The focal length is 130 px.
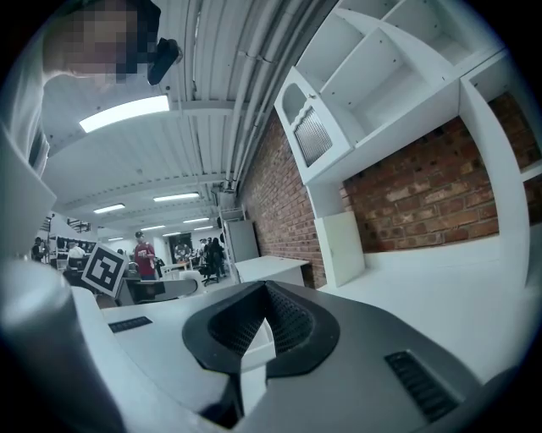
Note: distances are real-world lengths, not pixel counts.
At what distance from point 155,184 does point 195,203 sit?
1444 mm

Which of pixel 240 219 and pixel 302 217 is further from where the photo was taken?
pixel 240 219

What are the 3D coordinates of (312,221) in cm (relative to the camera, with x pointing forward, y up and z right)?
(104.9, -2.8, 35.7)

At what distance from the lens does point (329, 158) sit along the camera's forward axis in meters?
0.441

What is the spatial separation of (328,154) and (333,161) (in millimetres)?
38

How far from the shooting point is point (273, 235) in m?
1.798

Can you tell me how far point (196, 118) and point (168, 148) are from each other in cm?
77.0

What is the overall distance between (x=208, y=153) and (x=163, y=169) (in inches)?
41.39

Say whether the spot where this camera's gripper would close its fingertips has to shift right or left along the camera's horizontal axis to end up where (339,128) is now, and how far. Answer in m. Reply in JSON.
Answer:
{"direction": "right", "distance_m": 0.251}

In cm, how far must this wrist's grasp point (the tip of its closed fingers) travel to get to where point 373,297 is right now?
47.5

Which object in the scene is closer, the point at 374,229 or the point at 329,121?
the point at 329,121

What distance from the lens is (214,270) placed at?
3.269 meters

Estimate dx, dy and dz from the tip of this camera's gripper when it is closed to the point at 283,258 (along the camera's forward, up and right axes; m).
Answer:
(1.491, -0.457, 0.170)

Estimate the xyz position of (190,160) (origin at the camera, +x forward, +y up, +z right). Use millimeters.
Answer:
(2130, 1143, -1567)

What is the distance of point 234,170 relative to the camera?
2469 mm

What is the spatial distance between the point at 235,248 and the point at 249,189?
1.181 m

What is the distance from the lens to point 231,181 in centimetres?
273.1

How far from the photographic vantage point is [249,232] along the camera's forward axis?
2449mm

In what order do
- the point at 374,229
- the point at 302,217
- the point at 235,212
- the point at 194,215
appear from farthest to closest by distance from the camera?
the point at 194,215 > the point at 235,212 > the point at 302,217 > the point at 374,229

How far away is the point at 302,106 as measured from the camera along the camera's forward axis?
0.512 metres

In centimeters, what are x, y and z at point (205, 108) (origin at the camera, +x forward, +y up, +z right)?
(115.3, 132.1, -78.0)

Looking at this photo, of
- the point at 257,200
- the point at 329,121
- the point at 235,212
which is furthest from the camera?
the point at 235,212

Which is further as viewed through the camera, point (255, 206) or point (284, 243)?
point (255, 206)

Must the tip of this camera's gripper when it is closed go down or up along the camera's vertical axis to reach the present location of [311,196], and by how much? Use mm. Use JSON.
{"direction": "up", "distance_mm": 161}

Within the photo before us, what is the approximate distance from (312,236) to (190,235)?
13.739 ft

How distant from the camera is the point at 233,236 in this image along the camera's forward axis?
2319 mm

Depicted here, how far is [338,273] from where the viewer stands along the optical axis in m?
0.493
